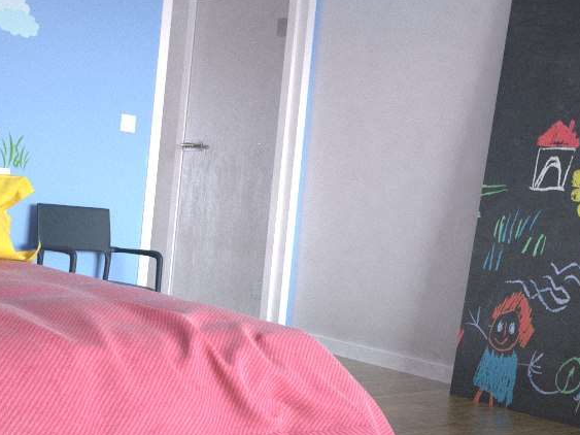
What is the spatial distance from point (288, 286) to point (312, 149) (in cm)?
78

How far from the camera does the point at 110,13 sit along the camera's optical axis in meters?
4.24

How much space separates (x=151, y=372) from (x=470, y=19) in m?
3.04

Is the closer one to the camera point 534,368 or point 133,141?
point 534,368

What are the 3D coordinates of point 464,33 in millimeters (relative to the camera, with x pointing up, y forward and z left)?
(882, 4451, -833)

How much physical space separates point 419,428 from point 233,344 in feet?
4.71

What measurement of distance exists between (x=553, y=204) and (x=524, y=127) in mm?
383

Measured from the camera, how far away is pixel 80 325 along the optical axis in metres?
1.98

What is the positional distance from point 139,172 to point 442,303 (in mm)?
1595

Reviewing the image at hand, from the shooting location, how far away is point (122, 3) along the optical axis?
4.28 metres

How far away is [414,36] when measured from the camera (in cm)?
467

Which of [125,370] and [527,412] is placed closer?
[125,370]

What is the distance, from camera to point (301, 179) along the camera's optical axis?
5.17m

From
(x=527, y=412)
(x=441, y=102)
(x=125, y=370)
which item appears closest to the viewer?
(x=125, y=370)

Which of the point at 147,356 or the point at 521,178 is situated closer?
the point at 147,356

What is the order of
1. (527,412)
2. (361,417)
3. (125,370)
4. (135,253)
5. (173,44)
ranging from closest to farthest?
(125,370) < (361,417) < (527,412) < (135,253) < (173,44)

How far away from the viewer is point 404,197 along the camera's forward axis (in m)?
4.65

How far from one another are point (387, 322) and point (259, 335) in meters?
2.51

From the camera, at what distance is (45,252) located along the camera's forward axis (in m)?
4.09

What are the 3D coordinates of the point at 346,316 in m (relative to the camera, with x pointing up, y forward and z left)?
(-0.53, 4.87, -0.30)

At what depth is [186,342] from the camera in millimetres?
2047

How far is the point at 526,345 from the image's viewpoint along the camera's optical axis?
3.87 m

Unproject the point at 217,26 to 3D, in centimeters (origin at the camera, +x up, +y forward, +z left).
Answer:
(117, 558, 44)
